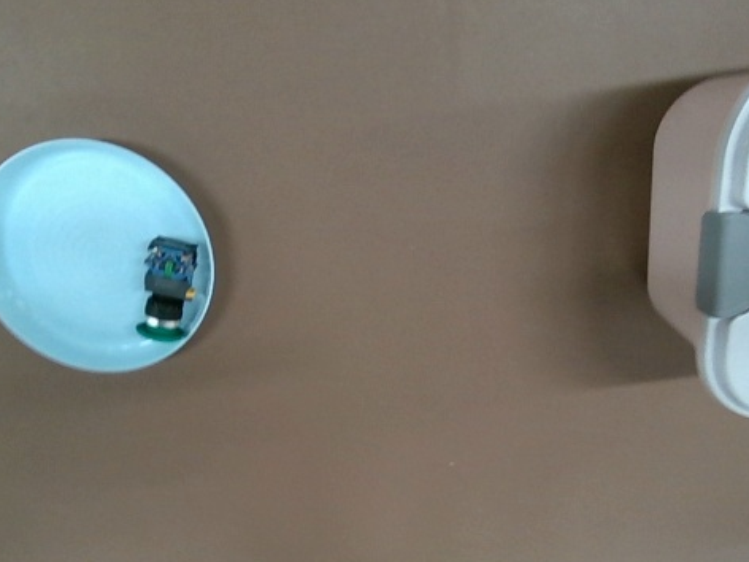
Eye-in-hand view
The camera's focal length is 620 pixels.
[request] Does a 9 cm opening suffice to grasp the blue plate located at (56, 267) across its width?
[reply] nope
